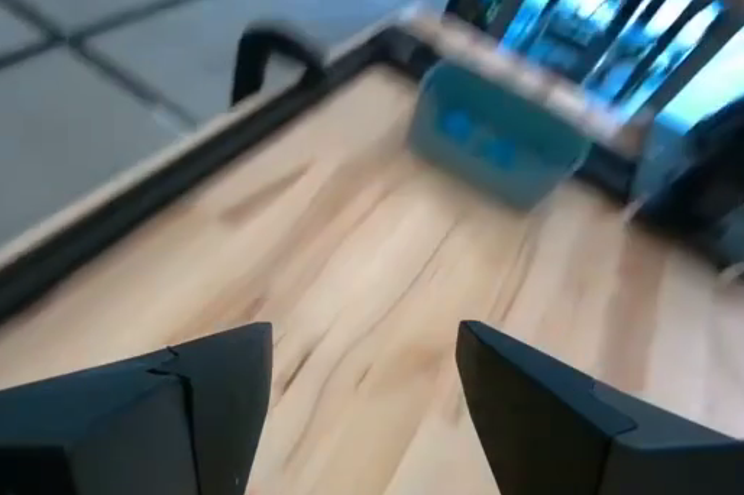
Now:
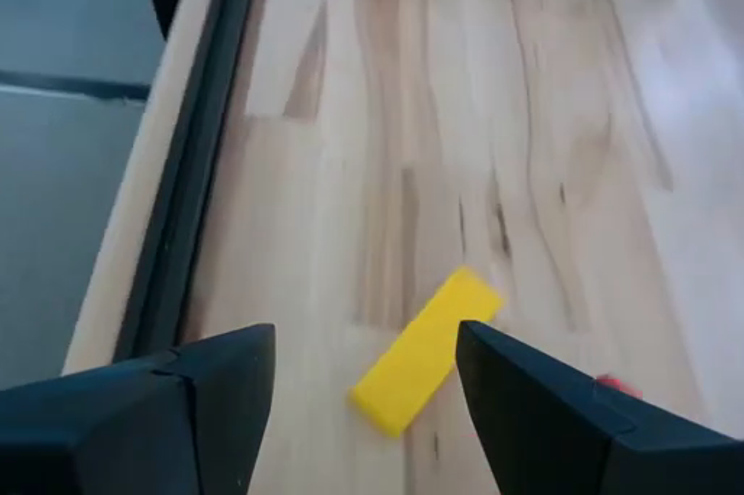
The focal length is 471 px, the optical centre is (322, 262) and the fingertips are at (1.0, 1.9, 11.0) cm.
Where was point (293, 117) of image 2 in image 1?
[222, 220]
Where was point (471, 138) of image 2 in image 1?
[330, 302]
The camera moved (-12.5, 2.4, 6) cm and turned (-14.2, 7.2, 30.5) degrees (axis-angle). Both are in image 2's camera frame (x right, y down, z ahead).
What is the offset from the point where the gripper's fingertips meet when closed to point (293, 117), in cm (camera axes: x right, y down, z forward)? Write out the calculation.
In image 1: (222, 220)
Lens distortion: small
With the camera's turn undone = (222, 220) rotated by (14.2, -7.2, -30.5) degrees = (115, 178)
Disparity in x = 115 − 293 = -178 px
Pixels from centre = 115 − 322 = -207 px
Depth = (focal length × move right − pixels from centre × move ahead) ÷ disparity = (471 × (-12.5) − (-207) × 6) ÷ (-178) = (-5887.5 − (-1242)) ÷ (-178) = -4645.5 ÷ (-178) = 26.1 cm
Right of the camera = (x − centre x) × depth ÷ focal length = (293 − 322) × 26.1 ÷ 471 = -1.6 cm
Down from the camera = (y − centre y) × depth ÷ focal length = (117 − 262) × 26.1 ÷ 471 = -8.0 cm
From the fingertips = (right, down, depth) − fingertips = (-1.6, -8.0, 26.1) − (1.0, 1.9, 11.0) = (-2.6, -9.9, 15.1) cm
Is that point where the fingertips would close? no
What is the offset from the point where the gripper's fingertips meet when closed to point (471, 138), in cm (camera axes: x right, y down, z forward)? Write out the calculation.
In image 1: (330, 302)
Lens distortion: small
With the camera's turn undone = (330, 302) rotated by (14.2, -7.2, -30.5) degrees = (262, 196)
Disparity in x = 262 − 471 = -209 px
Pixels from centre = 262 − 322 = -60 px
Depth = (focal length × move right − pixels from centre × move ahead) ÷ disparity = (471 × (-12.5) − (-60) × 6) ÷ (-209) = (-5887.5 − (-360)) ÷ (-209) = -5527.5 ÷ (-209) = 26.4 cm
Right of the camera = (x − centre x) × depth ÷ focal length = (471 − 322) × 26.4 ÷ 471 = 8.4 cm
Down from the camera = (y − centre y) × depth ÷ focal length = (138 − 262) × 26.4 ÷ 471 = -7.0 cm
From the fingertips = (right, down, depth) − fingertips = (8.4, -7.0, 26.4) − (1.0, 1.9, 11.0) = (7.4, -8.9, 15.4) cm
Is that point where the fingertips would close? no
